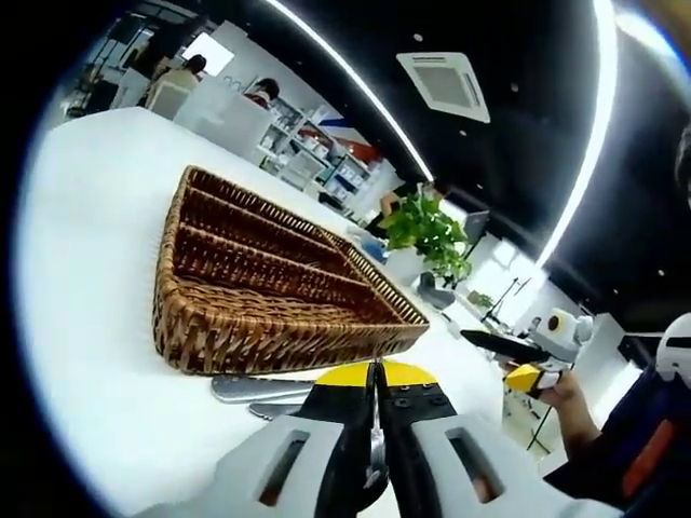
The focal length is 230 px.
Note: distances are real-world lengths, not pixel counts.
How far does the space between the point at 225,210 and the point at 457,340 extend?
0.644 meters

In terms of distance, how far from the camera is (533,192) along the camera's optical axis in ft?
8.219

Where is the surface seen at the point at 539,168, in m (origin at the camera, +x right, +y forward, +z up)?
(2.129, 2.022, 1.186)

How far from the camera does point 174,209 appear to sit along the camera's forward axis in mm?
115

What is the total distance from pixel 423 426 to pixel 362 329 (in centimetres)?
12.6

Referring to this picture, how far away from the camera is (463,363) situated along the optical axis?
0.461 m

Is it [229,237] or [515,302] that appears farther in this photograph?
[515,302]

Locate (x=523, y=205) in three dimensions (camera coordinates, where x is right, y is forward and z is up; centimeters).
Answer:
(256.0, 299.9, 97.4)

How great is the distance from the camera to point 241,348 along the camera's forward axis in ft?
0.347

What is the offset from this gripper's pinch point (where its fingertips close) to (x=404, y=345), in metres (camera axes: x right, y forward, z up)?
(0.056, 0.178, -0.062)

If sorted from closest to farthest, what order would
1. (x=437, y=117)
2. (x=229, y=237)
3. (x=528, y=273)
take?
1. (x=229, y=237)
2. (x=437, y=117)
3. (x=528, y=273)

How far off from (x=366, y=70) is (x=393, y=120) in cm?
105.7

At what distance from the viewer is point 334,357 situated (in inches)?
7.18

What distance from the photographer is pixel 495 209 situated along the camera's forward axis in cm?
387.6

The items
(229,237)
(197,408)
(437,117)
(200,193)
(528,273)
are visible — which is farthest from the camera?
(528,273)

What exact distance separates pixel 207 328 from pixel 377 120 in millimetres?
4723

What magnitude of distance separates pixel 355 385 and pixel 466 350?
0.608 m

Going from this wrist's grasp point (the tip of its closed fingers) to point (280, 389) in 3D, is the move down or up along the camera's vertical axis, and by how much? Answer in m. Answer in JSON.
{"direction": "down", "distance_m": 0.034}

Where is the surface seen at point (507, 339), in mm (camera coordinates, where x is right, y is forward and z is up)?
(239, 317, -125)

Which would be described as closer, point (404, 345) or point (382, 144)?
point (404, 345)

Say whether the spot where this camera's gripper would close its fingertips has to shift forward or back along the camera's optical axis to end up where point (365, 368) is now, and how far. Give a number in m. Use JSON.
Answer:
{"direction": "back", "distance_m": 0.024}

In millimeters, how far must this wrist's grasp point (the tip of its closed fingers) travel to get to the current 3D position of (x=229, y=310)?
109

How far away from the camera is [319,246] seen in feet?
1.056

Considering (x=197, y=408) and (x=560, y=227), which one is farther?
(x=560, y=227)

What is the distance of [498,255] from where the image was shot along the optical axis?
14.238ft

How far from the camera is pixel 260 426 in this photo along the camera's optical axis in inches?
3.98

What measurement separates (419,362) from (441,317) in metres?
0.440
